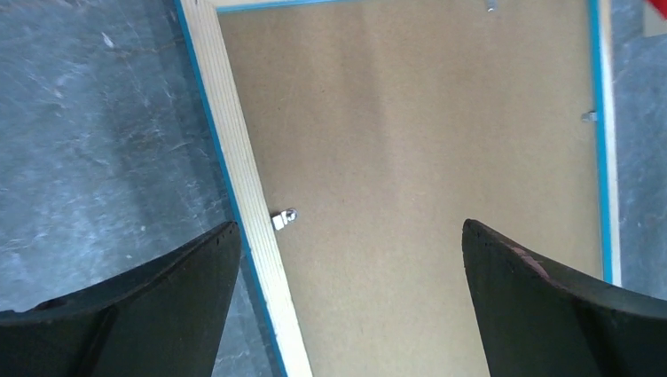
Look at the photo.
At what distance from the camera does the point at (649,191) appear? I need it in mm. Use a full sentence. The camera sees the point at (649,191) at a depth of 404 millimeters.
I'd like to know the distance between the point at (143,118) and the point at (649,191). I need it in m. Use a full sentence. Measured in 3D, the distance from the point at (143,118) to the point at (649,191) is 0.495 meters.
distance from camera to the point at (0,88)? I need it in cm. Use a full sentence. The distance between the lens and the point at (0,88) is 17.1 centimeters.
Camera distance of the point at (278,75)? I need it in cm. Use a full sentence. The depth of the point at (278,75) is 21.0 centimeters.
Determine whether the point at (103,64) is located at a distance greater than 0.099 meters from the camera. Yep.
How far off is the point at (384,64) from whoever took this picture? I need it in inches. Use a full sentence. The range from the camera to the point at (384,64) is 9.2 inches.
